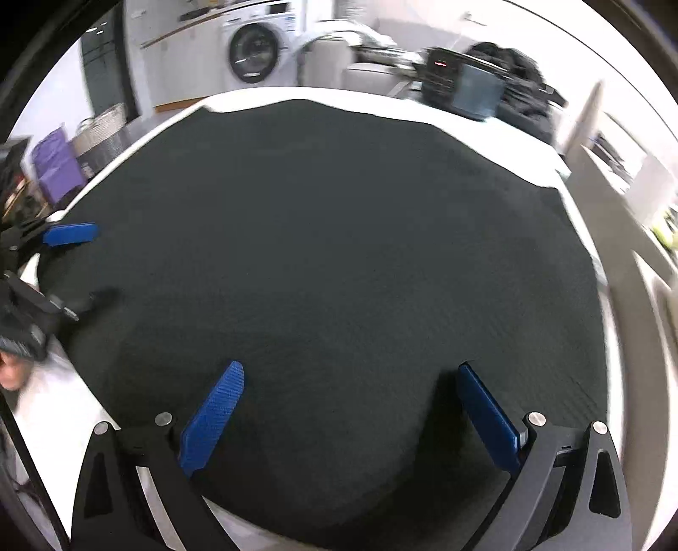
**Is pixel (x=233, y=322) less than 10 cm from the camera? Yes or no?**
No.

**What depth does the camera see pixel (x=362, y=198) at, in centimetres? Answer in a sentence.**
Pixel (x=362, y=198) lies at roughly 20.3 cm from the camera.

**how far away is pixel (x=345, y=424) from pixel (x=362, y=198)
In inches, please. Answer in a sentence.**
The direct distance between pixel (x=362, y=198) and pixel (x=345, y=424) works out to 6.6 in.

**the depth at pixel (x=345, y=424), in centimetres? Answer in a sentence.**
Pixel (x=345, y=424) lies at roughly 11.3 cm from the camera.

